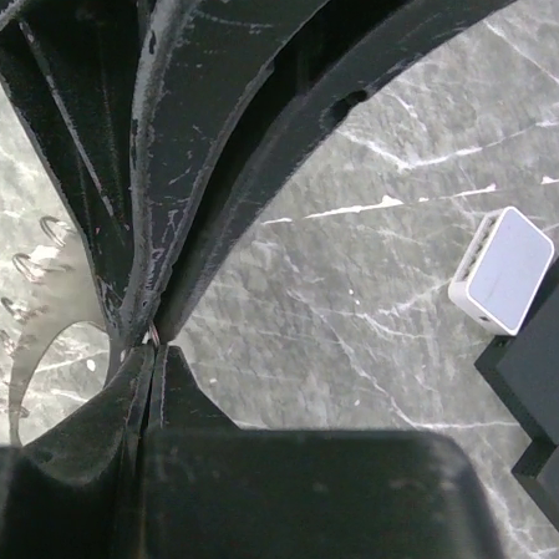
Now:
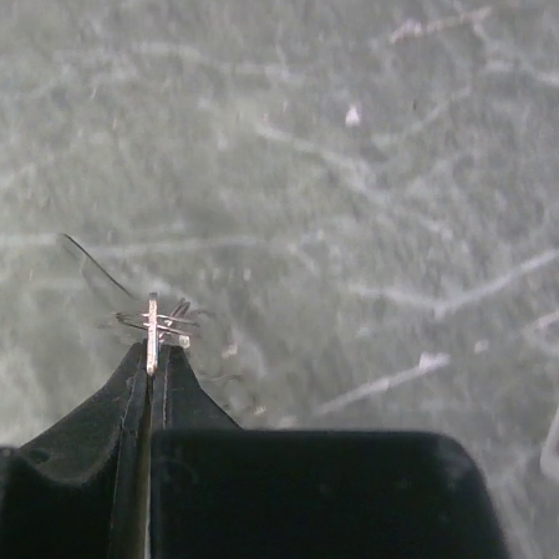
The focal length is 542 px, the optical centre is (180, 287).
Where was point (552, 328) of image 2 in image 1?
[469, 199]
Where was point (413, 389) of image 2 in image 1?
[376, 218]
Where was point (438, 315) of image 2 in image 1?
[399, 170]
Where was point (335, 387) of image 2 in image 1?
[323, 200]
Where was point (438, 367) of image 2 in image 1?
[394, 207]
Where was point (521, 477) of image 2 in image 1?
[434, 298]
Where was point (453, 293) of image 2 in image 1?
[412, 158]
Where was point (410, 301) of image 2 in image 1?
[382, 155]
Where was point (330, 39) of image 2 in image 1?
out of view
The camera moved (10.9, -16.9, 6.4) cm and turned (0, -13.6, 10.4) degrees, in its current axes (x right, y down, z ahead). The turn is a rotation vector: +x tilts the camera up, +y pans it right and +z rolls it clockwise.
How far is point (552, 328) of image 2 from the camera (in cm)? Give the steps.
Same point in image 1: (469, 199)
Lens distortion: small
With the camera's turn undone = (469, 199) rotated by (0, 13.6, -10.4) degrees = (635, 111)
Parallax in y = 111 − 328 = -217 px
Pixels from centre = 111 − 287 = -176 px
Depth = (focal length × move down − pixels from centre × move ahead) ÷ parallax = (542 × (-16.9) − (-176) × 6.4) ÷ (-217) = (-9159.8 − (-1126.4)) ÷ (-217) = -8033.4 ÷ (-217) = 37.0 cm
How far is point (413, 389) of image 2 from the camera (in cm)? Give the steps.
Same point in image 1: (376, 218)
Lens distortion: small
With the camera's turn undone = (376, 218) rotated by (0, 13.6, -10.4) degrees = (519, 158)
Parallax in y = 158 − 389 = -231 px
Pixels from centre = 158 − 287 = -129 px
Depth = (focal length × move down − pixels from centre × move ahead) ÷ parallax = (542 × (-16.9) − (-129) × 6.4) ÷ (-231) = (-9159.8 − (-825.6)) ÷ (-231) = -8334.2 ÷ (-231) = 36.1 cm
